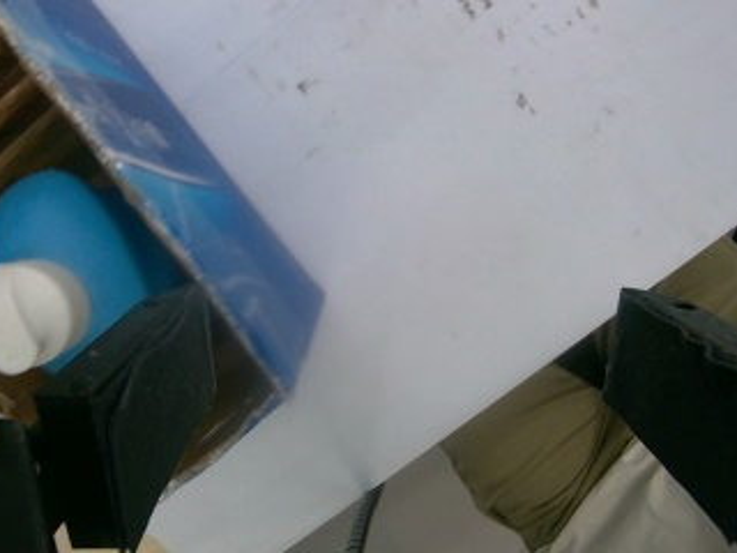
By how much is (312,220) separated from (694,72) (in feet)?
0.900

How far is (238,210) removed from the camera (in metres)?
0.288

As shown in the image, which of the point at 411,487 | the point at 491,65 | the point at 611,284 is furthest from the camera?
the point at 411,487

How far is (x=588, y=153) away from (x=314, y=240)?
19.6cm

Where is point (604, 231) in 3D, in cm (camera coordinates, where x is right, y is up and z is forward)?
(16.6, 3.1, 35.3)

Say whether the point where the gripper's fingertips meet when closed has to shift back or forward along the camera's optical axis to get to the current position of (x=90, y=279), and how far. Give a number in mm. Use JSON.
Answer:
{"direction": "forward", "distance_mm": 54}

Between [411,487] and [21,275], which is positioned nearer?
[21,275]

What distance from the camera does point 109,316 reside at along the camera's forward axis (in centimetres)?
17.0

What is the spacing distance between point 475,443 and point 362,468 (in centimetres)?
19.3

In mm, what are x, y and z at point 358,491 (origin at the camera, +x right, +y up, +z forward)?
(-8, -164, 380)

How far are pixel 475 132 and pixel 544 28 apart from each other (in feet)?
0.258

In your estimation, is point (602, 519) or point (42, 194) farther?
point (602, 519)

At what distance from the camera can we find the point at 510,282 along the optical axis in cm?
35.6

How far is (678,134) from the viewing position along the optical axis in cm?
34.3

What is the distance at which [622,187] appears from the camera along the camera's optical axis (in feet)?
1.141

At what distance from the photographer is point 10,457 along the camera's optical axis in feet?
0.185

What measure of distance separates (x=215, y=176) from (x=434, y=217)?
14.6 centimetres

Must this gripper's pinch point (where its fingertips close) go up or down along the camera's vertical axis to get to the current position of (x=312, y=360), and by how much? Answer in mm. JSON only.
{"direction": "down", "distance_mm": 53}

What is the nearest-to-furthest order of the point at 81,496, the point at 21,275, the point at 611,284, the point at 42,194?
1. the point at 81,496
2. the point at 21,275
3. the point at 42,194
4. the point at 611,284

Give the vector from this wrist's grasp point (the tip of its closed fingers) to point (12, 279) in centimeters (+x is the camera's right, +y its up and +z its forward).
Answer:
(-11.4, 0.7, 3.3)

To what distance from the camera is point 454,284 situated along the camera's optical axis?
35.5 cm

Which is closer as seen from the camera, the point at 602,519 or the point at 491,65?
the point at 491,65

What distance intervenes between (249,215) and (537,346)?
223mm

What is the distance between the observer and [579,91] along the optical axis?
0.334 meters

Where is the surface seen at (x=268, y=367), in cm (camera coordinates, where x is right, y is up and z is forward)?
(-3.6, -3.3, 18.1)

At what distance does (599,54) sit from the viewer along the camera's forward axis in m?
0.330

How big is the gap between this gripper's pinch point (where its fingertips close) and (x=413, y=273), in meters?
0.239
